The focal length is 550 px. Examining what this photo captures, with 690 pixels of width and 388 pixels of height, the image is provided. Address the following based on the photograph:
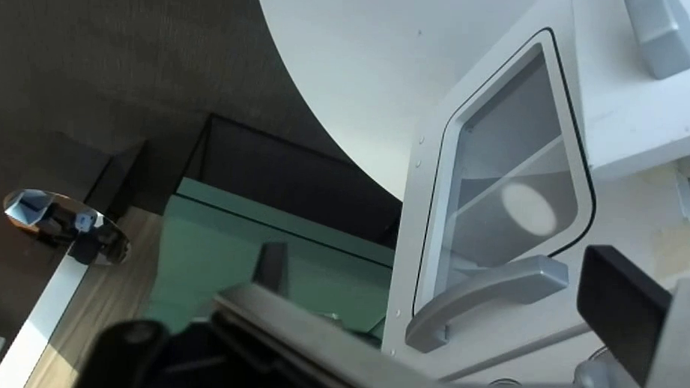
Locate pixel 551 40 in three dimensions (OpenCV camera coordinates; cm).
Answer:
(14.9, -11.1, 39.9)

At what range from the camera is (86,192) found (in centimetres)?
202.4

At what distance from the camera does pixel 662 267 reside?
233 millimetres

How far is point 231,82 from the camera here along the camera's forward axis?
168.8 cm

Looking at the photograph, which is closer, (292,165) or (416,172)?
(416,172)

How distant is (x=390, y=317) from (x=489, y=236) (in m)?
0.104

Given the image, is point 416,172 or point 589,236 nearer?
point 589,236

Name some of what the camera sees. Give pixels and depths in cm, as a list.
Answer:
- oven handle (484, 294): 29.9 cm

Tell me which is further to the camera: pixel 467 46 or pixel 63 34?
pixel 63 34

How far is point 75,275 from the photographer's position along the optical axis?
214.9 cm

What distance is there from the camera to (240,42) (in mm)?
1557

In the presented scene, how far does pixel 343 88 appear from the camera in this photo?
64.0 cm

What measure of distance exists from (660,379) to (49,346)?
2268mm

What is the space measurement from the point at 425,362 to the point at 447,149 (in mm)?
199

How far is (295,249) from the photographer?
164.8cm

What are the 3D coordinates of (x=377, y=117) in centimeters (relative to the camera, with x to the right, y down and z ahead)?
(3.9, -9.2, 66.4)

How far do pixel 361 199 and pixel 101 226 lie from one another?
0.908m

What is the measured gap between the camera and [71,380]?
194.4 cm
